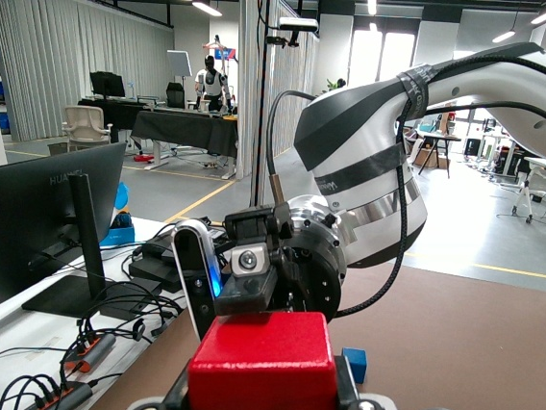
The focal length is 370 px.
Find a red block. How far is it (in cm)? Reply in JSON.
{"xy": [262, 371], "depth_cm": 11.6}
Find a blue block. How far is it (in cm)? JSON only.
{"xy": [357, 356], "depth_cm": 80.1}
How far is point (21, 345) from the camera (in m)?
0.799
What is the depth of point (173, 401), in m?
0.123
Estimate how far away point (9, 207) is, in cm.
72.2
